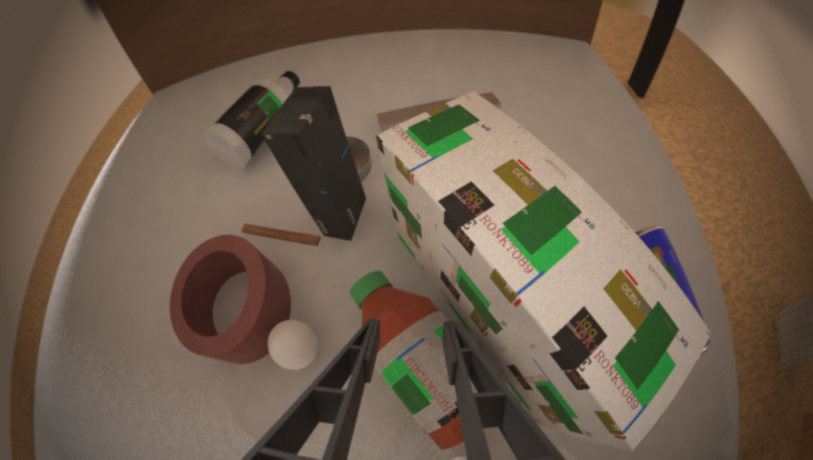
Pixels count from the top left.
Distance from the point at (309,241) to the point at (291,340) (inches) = 4.2
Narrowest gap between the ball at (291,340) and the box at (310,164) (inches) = 3.4
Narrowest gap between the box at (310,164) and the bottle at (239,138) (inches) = 5.2
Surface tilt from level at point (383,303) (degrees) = 34
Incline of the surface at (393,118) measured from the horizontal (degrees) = 1
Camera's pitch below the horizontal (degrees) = 60
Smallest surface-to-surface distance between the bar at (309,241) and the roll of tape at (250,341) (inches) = 0.9
